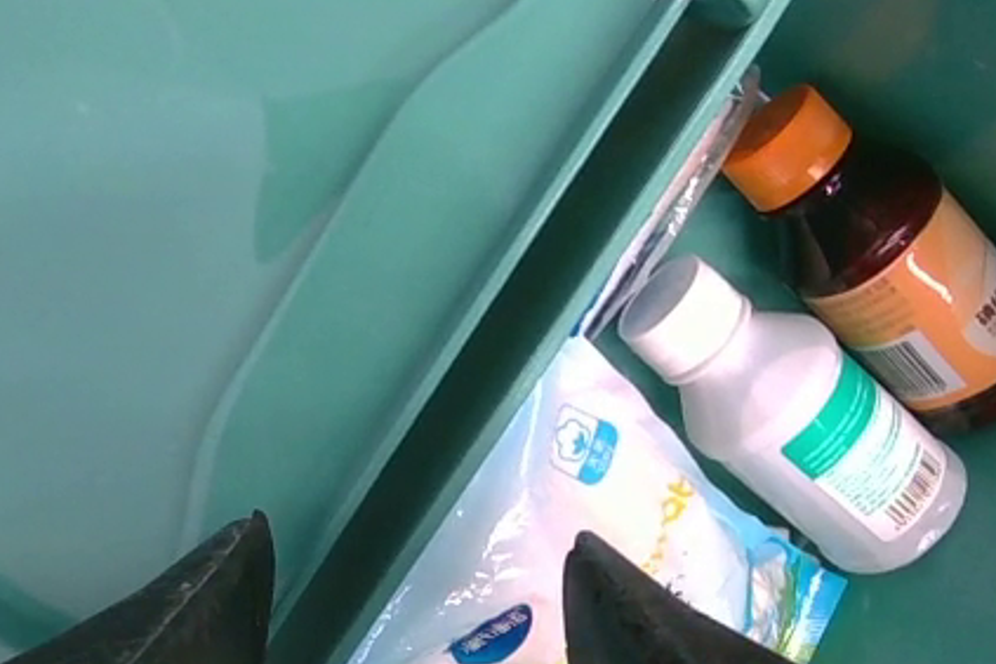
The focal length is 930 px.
Suppose the white bottle at x=780, y=408 gets bumped leftward in the photo. Does that move it toward the centre?
1) no 2) yes
Answer: 2
Drag the white bottle at x=780, y=408 horizontally toward the nearest side edge of the frame. Which of its sides is at the front, left or right?
1) right 2) left
Answer: 1
